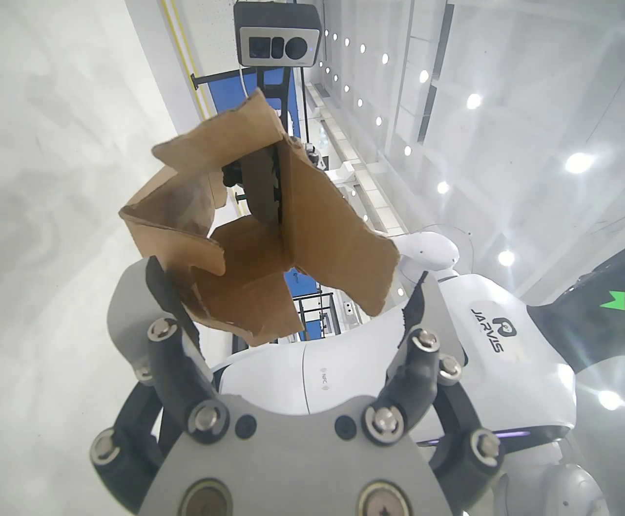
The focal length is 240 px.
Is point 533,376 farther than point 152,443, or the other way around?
point 533,376

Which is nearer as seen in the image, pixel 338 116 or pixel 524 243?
pixel 524 243

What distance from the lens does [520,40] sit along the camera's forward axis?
2.575m

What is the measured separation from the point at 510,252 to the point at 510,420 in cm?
443.5

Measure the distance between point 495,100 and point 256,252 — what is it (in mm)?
4764

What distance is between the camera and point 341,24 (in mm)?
5586

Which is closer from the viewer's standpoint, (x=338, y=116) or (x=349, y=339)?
(x=349, y=339)

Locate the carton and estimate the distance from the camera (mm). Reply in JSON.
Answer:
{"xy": [312, 229], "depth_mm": 106}

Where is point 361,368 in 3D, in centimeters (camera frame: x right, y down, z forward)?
(11.3, 19.0, 41.6)

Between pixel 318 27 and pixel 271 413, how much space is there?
246mm

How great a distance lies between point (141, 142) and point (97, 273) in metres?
0.239

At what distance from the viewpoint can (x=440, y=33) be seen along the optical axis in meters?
3.564

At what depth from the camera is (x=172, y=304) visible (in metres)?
0.089

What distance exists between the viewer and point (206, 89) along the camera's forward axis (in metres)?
2.448

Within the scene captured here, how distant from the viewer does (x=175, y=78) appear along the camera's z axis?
6.497 feet

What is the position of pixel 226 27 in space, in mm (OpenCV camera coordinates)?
(-673, -2202, 2047)

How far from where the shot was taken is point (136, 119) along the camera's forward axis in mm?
355

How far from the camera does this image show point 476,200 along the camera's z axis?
148.85 inches
